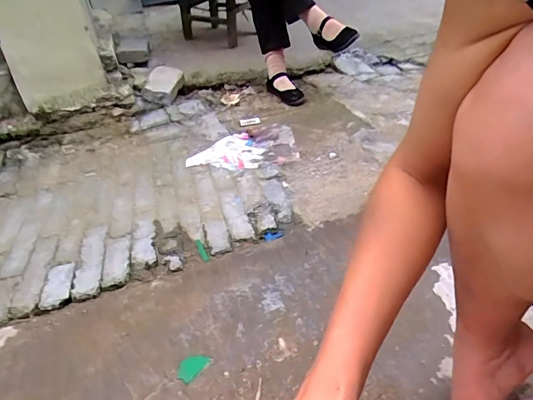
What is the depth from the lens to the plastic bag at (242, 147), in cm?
121.6
